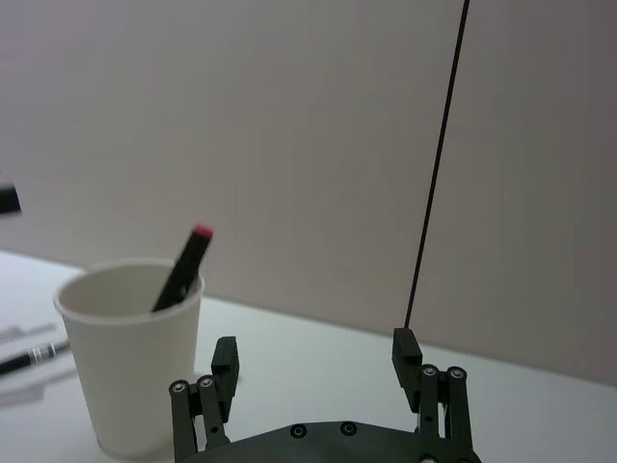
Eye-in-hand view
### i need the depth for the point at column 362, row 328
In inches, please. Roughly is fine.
17 inches.

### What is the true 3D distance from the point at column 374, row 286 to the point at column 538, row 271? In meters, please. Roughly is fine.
0.16 meters.

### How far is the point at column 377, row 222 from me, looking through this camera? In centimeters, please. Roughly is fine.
40 centimeters.

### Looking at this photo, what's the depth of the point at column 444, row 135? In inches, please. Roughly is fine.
14 inches.

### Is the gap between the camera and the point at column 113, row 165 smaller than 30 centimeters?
No.

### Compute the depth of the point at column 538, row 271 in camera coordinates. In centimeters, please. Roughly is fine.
37 centimeters.

